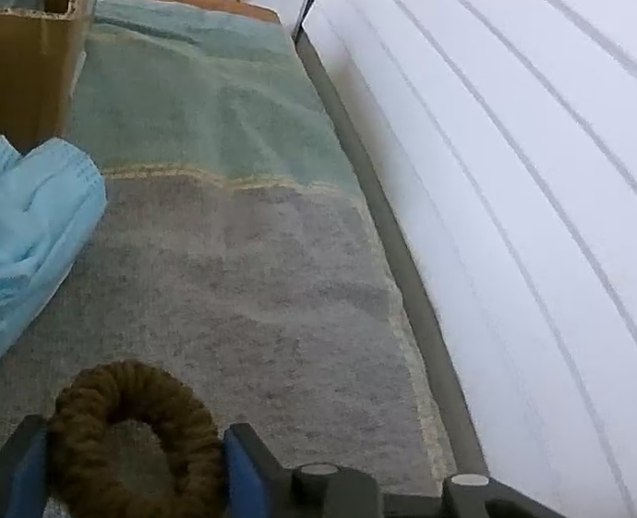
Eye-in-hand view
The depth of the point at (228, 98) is 319 mm.
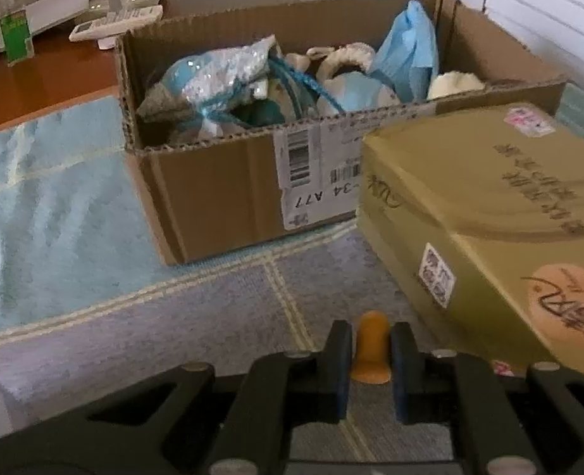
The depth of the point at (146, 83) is 273 mm.
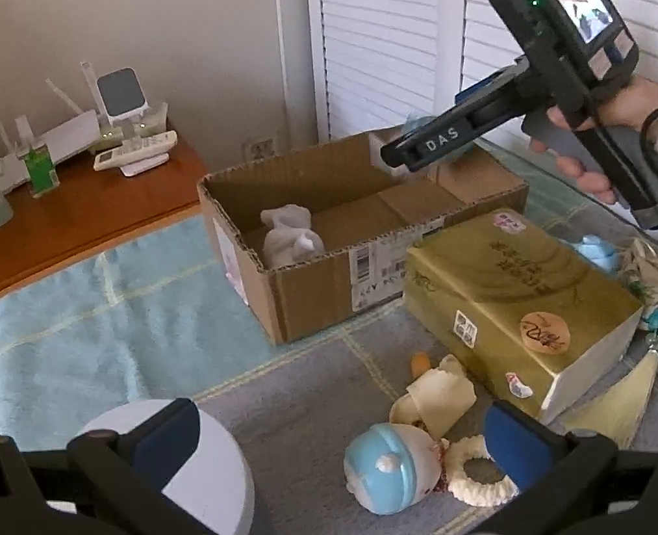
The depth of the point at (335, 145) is 410 mm.
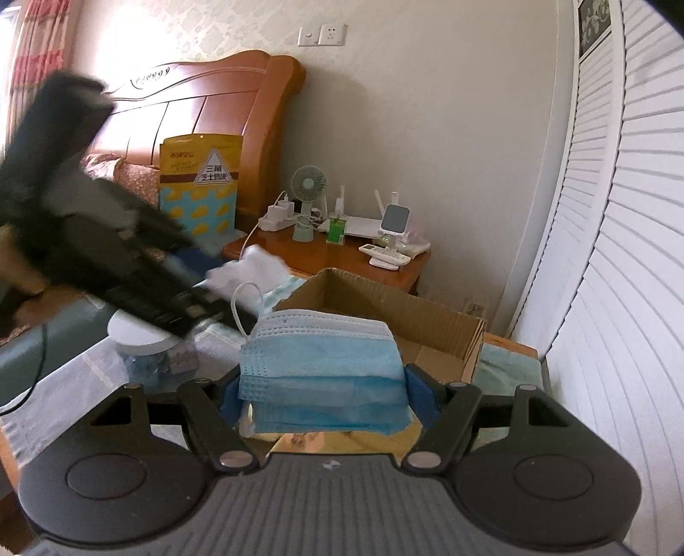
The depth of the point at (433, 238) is 966 mm.
